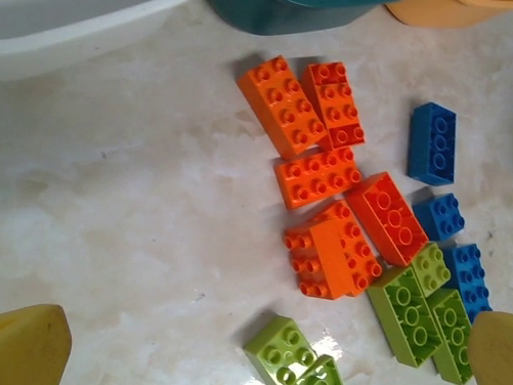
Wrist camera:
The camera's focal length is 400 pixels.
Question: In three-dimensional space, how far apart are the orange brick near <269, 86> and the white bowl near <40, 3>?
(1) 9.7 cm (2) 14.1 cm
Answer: (2) 14.1 cm

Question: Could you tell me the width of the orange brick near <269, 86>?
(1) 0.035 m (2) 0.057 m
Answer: (1) 0.035 m

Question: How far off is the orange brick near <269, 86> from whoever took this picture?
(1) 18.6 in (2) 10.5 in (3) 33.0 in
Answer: (2) 10.5 in

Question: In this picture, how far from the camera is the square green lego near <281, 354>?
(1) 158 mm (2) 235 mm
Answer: (2) 235 mm

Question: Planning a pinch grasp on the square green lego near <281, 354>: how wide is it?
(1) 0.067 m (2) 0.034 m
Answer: (2) 0.034 m

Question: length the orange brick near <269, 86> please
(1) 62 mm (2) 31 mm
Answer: (1) 62 mm

